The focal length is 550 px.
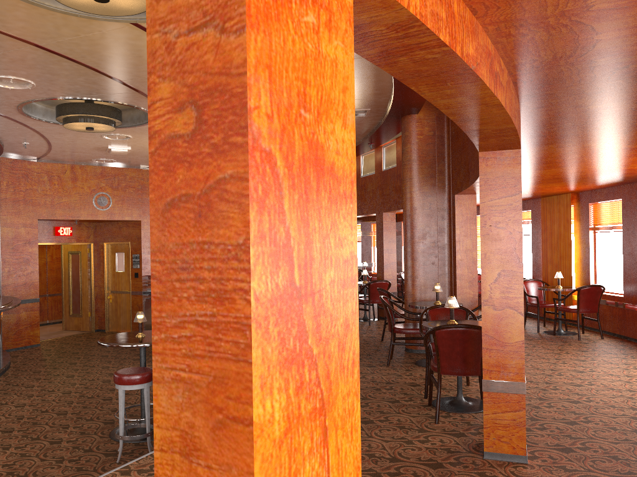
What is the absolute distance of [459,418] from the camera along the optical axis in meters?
4.54

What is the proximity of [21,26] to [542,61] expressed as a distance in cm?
391

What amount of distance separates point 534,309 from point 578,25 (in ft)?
30.3

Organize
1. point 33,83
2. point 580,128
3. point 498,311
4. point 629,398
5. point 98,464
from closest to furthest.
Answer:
point 498,311
point 580,128
point 98,464
point 629,398
point 33,83

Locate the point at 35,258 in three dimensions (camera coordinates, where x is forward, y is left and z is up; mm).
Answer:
(10580, 5423, -241)

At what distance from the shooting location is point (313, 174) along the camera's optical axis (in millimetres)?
1063

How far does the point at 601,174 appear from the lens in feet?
22.1

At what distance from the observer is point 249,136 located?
3.01 feet

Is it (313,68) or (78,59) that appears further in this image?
(78,59)

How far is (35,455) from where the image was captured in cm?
496

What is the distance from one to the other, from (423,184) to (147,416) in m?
4.42

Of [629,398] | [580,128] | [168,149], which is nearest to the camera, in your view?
[168,149]

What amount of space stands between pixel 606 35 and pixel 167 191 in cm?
195

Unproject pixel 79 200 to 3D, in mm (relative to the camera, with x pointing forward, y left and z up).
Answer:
(11064, 4798, 909)

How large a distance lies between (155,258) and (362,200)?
10.4 metres

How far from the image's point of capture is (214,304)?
3.17ft

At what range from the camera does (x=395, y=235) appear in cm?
1058

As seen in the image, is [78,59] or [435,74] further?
[78,59]

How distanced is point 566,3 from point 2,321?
10.7 m

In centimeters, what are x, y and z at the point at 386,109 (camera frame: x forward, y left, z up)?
(719, -89, 178)

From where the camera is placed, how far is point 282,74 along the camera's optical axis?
989 millimetres

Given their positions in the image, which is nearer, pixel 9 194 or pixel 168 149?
pixel 168 149

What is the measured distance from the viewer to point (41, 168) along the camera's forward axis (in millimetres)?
10678
